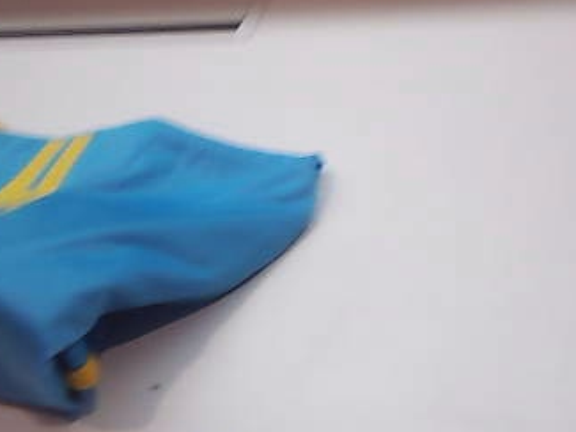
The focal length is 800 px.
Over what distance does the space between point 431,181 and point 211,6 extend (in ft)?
1.014

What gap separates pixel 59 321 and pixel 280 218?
14.5cm

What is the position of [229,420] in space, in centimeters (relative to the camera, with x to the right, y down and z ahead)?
(-2.6, 9.2, 37.1)

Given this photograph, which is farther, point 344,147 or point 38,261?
point 344,147

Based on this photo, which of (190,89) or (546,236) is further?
(190,89)

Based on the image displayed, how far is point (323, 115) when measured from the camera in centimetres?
54.4

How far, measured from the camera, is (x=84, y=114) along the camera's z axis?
23.05 inches

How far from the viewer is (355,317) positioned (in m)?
0.407

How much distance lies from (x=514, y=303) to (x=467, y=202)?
0.079 metres

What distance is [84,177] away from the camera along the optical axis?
0.486 m

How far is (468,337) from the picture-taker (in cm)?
38.9

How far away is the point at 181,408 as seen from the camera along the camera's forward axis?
0.379 meters

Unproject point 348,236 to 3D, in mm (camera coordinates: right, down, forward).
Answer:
(34, 11, 452)

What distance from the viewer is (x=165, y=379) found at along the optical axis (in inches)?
15.43

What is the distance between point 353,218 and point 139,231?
128 millimetres

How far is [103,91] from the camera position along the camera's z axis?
0.606 meters

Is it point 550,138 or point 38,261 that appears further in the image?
point 550,138

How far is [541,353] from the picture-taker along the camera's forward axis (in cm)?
37.7

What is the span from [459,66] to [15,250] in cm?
33.7

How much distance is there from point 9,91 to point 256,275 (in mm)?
302

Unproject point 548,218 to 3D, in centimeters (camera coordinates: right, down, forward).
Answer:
(14.3, 0.1, 44.2)
